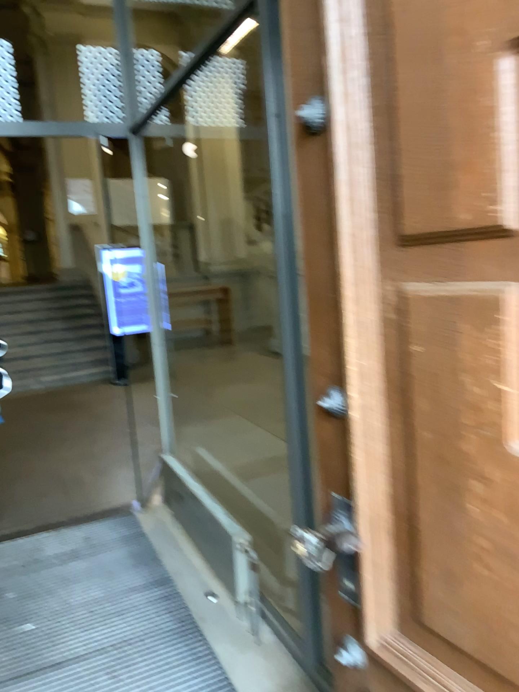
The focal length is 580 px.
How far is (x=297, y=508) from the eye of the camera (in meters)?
1.93

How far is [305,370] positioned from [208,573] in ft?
5.07

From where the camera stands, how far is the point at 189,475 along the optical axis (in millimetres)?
3139

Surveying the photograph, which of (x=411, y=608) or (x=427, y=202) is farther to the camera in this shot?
(x=411, y=608)

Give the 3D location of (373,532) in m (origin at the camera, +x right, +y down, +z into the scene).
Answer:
(0.21, 0.35, 1.06)

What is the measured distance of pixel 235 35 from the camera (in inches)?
78.3

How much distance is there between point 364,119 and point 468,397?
466mm

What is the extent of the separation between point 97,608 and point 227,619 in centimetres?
63

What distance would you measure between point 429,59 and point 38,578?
299cm

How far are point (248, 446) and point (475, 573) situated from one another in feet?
13.0

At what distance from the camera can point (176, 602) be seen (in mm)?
2611

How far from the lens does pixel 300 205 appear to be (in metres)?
1.15

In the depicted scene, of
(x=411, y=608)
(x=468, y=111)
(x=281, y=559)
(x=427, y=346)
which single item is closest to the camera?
(x=468, y=111)

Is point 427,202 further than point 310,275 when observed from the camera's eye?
No

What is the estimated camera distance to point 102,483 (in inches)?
162

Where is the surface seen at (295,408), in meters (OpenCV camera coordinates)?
(0.11, 0.21, 1.93)

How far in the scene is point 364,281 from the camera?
3.23ft

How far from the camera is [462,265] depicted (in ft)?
2.67

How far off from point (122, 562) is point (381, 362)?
2487mm

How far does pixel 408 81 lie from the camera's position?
0.83m

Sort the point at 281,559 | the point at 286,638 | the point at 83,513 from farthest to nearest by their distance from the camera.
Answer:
the point at 83,513 → the point at 281,559 → the point at 286,638

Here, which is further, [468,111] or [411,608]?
[411,608]

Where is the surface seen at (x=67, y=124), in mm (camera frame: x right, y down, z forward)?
(-1107, -1260, 3320)
